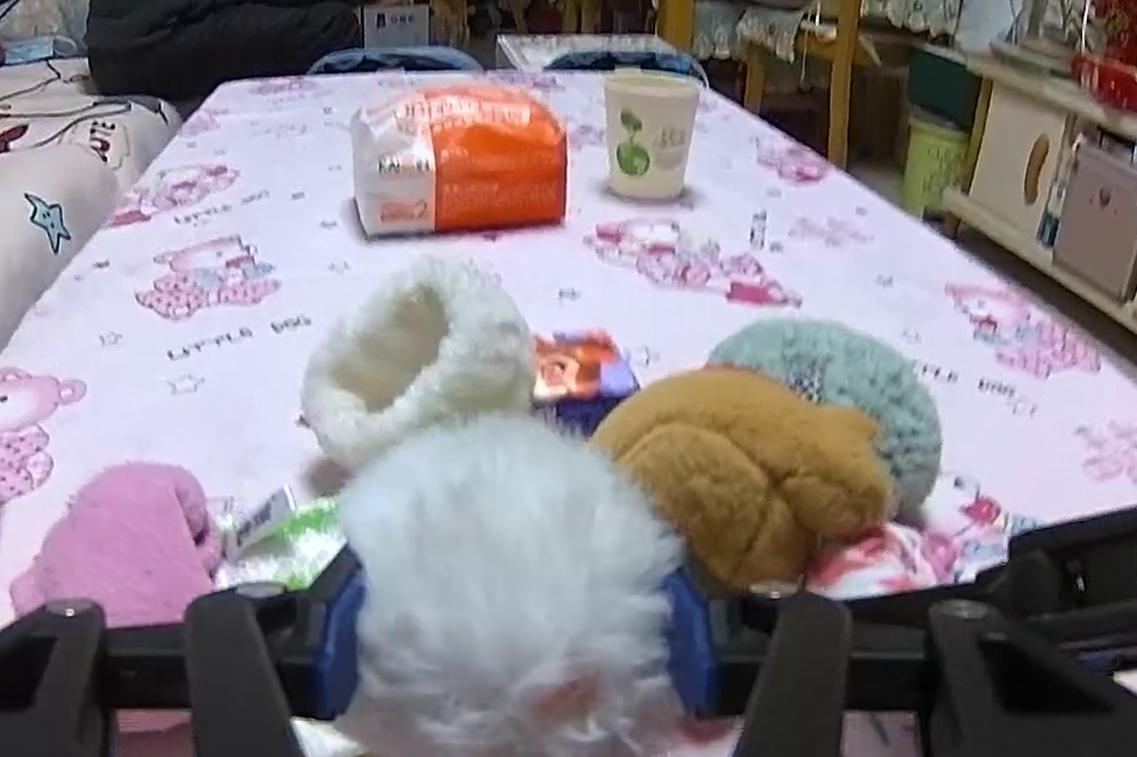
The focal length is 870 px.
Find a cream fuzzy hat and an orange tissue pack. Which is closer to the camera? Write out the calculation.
Cream fuzzy hat: pixel (416, 352), depth ≈ 24.4 cm
Orange tissue pack: pixel (462, 161), depth ≈ 42.0 cm
Comparison: 24.4 < 42.0
Answer: cream fuzzy hat
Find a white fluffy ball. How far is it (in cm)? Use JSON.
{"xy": [510, 579], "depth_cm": 11.1}
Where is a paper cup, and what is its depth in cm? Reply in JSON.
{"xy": [648, 138], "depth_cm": 47.3}
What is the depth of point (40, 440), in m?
0.265
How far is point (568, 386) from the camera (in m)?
0.266
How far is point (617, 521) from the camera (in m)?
0.117
